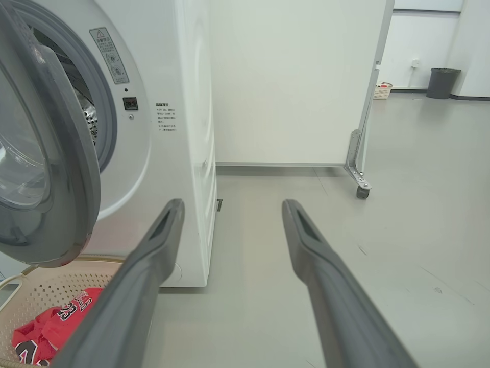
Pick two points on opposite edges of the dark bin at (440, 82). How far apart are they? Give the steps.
True size ≈ 23.2 cm
Edge pixels: (429, 80), (453, 85)
Size in the image = √((453 - 429)² + (85 - 80)²) = 25 px
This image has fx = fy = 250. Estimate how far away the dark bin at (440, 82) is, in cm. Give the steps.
Distance = focal length × true size / size in the image = 250 × 23.2 / 25 = 232.0 cm
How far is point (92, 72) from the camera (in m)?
0.37
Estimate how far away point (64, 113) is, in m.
0.23
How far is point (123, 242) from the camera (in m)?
0.52
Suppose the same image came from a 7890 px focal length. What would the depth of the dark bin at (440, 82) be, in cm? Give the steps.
Distance = focal length × true size / size in the image = 7890 × 23.2 / 25 = 7321.9 cm
